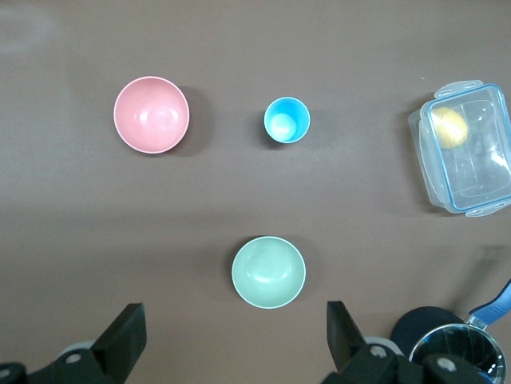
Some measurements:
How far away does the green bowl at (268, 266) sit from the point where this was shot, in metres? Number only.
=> 0.606
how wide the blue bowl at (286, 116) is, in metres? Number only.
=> 0.082
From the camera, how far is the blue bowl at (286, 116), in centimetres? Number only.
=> 57.5
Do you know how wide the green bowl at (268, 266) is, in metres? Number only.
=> 0.137
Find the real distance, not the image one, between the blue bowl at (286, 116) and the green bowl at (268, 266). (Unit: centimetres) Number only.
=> 28.8
